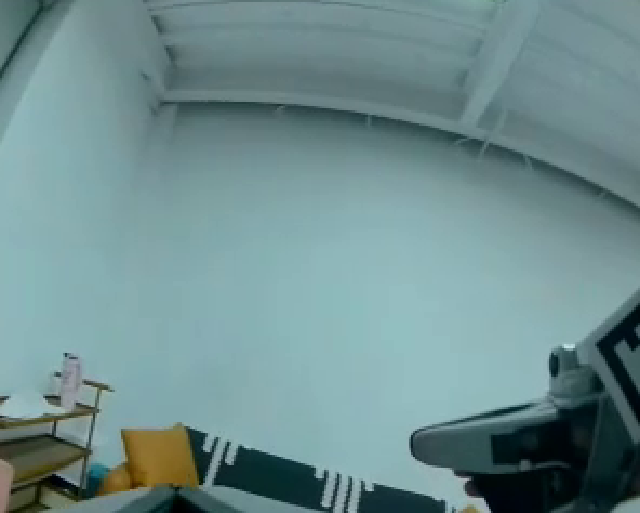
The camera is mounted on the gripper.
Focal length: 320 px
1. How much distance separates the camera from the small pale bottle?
1.13 meters.
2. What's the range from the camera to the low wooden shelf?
0.94 meters.
